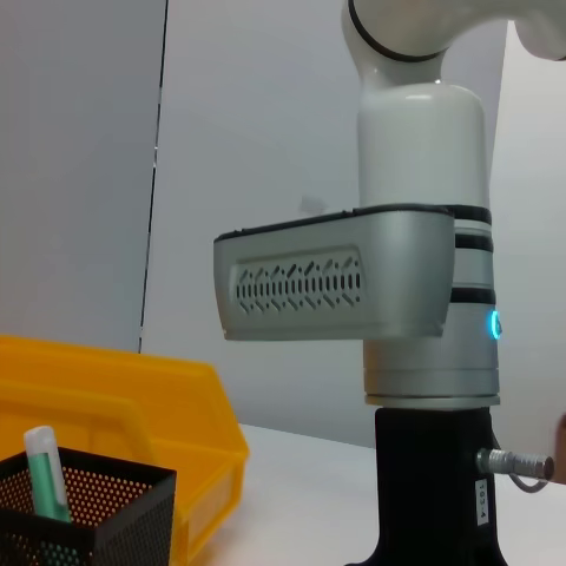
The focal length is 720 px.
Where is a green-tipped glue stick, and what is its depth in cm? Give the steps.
Pixel: (46, 473)
Opposite edges: (31, 477), (61, 473)
Size in pixels = √((61 − 31)² + (477 − 473)²) = 30 px
True size ≈ 1.3 cm
Distance from the camera = focal length × true size / size in pixels = 720 × 1.3 / 30 = 31.2 cm
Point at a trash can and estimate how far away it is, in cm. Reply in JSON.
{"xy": [65, 402], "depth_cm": 41.2}
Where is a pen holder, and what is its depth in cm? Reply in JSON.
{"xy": [112, 519], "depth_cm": 27.0}
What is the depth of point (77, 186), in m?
0.739
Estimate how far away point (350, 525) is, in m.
0.569
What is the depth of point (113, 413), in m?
0.404
